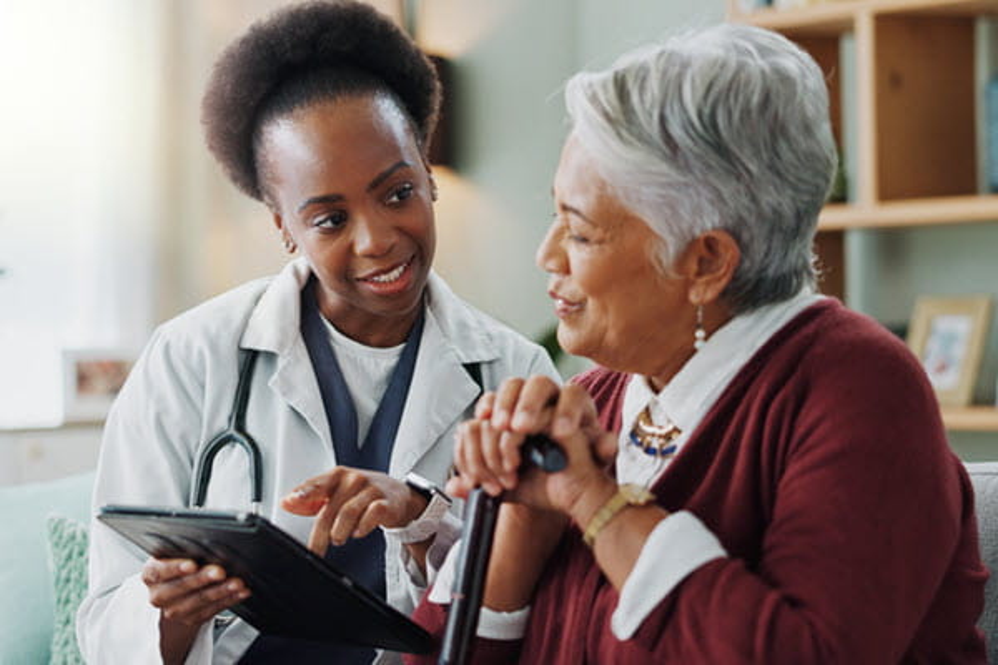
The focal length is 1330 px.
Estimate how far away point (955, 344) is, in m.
2.918
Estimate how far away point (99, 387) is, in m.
3.213
